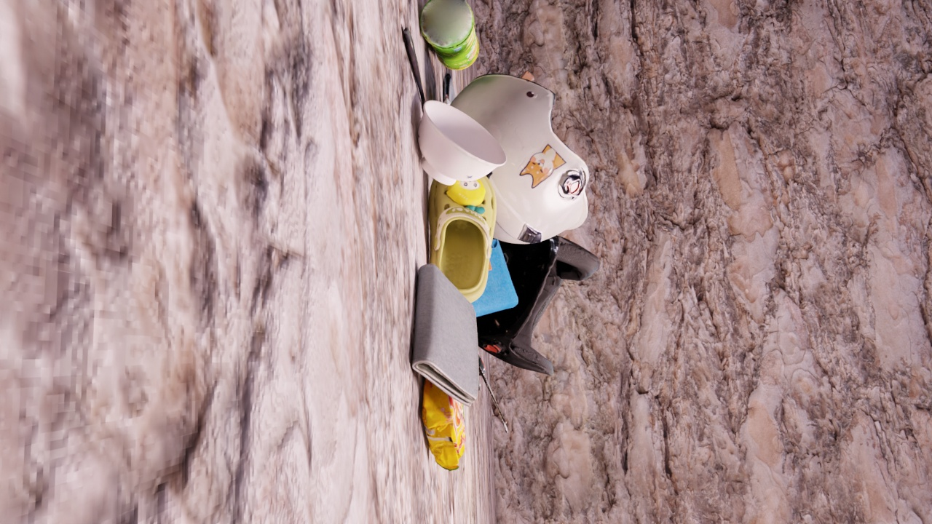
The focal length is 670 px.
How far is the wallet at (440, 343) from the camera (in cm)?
72.8
